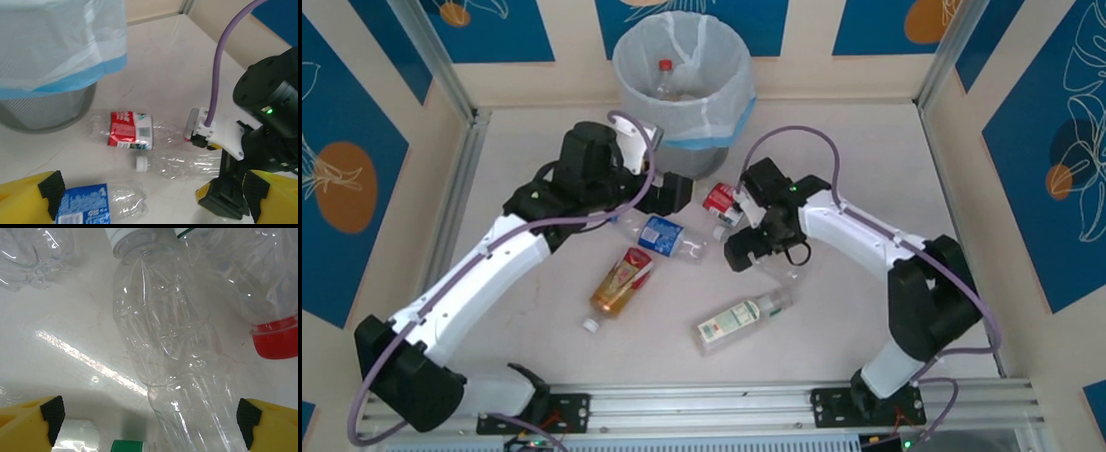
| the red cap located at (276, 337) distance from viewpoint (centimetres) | 11.3 |
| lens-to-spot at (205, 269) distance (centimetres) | 14.5 |
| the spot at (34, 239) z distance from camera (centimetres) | 12.9 |
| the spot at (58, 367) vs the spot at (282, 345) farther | spot at (58, 367) |
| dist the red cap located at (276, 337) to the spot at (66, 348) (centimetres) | 17.0 |
